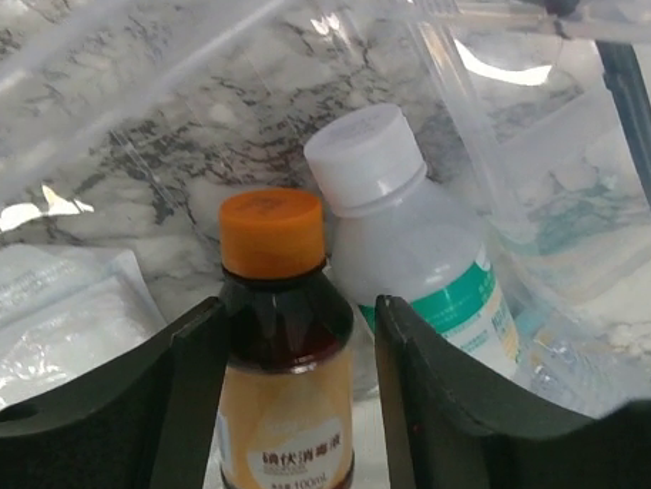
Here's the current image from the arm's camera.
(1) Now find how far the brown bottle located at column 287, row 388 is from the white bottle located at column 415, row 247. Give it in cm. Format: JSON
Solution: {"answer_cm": 5.0}
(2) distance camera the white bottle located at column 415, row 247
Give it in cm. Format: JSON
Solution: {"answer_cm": 14.7}
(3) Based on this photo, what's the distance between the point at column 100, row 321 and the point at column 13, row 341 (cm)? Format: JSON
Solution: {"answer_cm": 2.7}
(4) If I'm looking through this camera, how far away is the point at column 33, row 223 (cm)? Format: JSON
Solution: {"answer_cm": 16.4}
